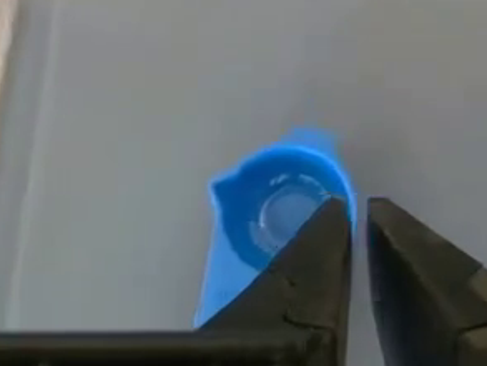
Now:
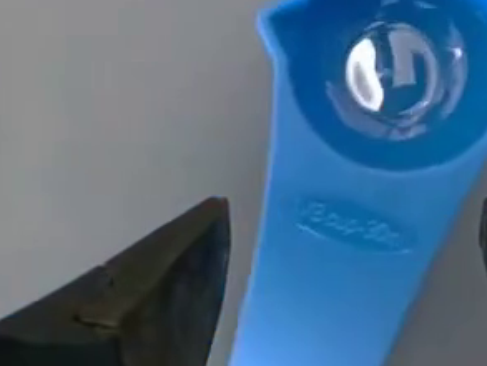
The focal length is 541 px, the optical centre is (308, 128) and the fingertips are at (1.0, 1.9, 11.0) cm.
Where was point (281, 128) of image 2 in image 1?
[215, 252]
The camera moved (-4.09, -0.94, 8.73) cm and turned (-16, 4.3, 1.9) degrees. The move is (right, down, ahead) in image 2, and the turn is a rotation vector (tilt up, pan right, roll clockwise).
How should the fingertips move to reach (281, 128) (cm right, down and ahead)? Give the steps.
Same point in image 1: (215, 252)
Lens distortion: small
Corrected for the turn = (215, 252) rotated by (16, -4.3, -1.9) degrees = (177, 103)
Parallax in x = 177 - 281 = -104 px
Pixels from centre = 177 - 308 = -131 px
Depth = (focal length * move right - pixels from centre * move ahead) / parallax = (541 * (-4.09) - (-131) * 8.73) / (-104) = (-2212.69 - (-1143.63)) / (-104) = -1069.06 / (-104) = 10.3 cm
Right of the camera = (x - centre x) * depth / focal length = (281 - 308) * 10.3 / 541 = -0.5 cm
Down from the camera = (y - centre y) * depth / focal length = (128 - 128) * 10.3 / 541 = 0.0 cm
From the fingertips = (right, down, depth) - fingertips = (-0.5, 0.0, 10.3) - (1.0, 1.9, 11.0) = (-1.5, -1.9, -0.7) cm
Between the fingers? no
